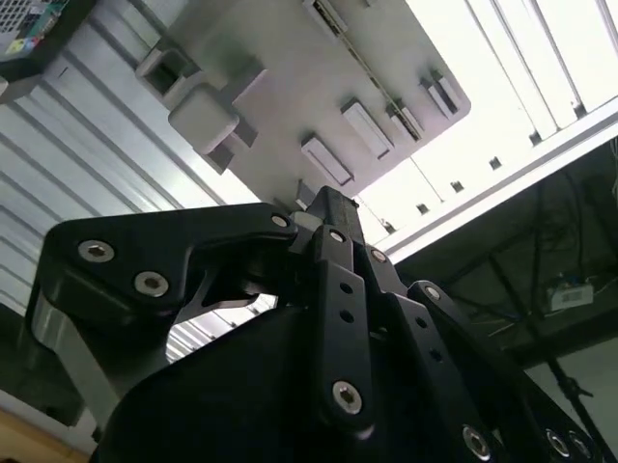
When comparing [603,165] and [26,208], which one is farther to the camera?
[603,165]

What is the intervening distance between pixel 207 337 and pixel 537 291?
1.321 metres

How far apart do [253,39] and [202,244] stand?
26.8 centimetres

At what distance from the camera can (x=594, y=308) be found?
4.844 feet

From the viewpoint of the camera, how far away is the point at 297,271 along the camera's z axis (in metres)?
0.115

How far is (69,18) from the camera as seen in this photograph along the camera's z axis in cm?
29.6

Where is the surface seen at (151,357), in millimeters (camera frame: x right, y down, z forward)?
(-30, 25, 74)

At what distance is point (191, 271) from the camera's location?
0.314ft

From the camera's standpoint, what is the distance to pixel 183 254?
8.6cm

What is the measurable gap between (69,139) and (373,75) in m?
0.294

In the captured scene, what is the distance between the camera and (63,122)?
0.360 meters

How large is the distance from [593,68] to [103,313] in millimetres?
398

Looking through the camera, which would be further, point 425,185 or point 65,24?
point 425,185

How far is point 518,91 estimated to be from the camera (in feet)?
1.076

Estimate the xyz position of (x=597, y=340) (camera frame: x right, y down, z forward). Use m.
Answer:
(1.190, 0.458, 1.554)

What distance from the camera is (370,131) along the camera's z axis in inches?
13.23

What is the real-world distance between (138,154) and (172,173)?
36 mm

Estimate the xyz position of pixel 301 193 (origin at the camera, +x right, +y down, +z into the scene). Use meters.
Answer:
(-0.005, -0.032, 0.354)

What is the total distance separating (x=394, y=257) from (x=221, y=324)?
238 mm

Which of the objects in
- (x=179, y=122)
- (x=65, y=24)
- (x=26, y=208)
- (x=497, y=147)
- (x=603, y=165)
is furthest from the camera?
(x=603, y=165)

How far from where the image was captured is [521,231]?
4.285ft

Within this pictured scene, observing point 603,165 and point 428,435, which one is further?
point 603,165

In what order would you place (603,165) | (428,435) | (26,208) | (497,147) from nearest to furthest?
(428,435)
(497,147)
(26,208)
(603,165)
